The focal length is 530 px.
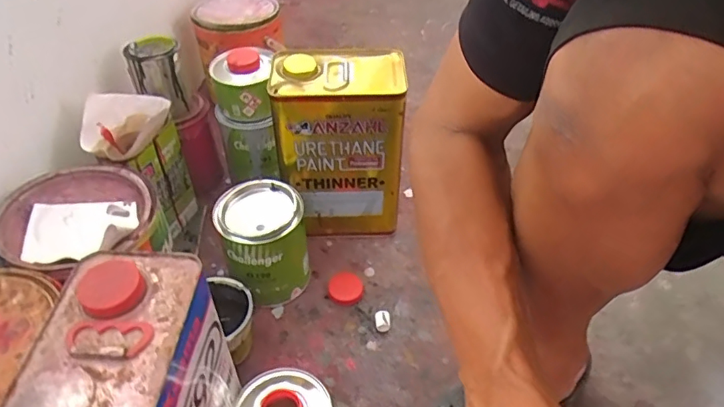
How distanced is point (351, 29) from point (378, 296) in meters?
0.783

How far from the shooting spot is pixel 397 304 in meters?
0.704

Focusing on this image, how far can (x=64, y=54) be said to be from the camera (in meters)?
0.689

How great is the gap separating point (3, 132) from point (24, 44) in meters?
0.107

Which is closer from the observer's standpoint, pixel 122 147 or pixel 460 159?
pixel 460 159

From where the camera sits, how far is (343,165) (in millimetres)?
698

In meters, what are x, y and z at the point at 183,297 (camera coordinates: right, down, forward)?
(-0.141, 0.074, 0.421)

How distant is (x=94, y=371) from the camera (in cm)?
37.5

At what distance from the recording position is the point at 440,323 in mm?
684

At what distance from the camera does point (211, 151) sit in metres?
0.888

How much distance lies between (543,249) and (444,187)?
7.7 cm

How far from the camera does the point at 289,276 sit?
0.678 metres

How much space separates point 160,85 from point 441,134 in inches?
20.62

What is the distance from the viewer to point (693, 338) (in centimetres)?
67.9

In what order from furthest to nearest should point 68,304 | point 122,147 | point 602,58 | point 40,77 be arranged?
point 122,147 > point 40,77 > point 68,304 > point 602,58

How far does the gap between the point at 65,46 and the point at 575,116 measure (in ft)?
2.183

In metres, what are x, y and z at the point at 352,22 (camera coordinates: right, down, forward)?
(-0.023, -0.438, 1.292)

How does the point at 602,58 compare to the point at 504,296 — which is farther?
the point at 504,296

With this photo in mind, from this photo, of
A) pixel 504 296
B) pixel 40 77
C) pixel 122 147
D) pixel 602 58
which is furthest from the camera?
pixel 122 147

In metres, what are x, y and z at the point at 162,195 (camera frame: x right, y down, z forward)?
(-0.269, -0.011, 0.716)

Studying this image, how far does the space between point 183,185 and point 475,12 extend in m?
0.541

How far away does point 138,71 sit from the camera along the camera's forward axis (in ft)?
2.341

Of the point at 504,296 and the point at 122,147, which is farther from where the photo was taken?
the point at 122,147
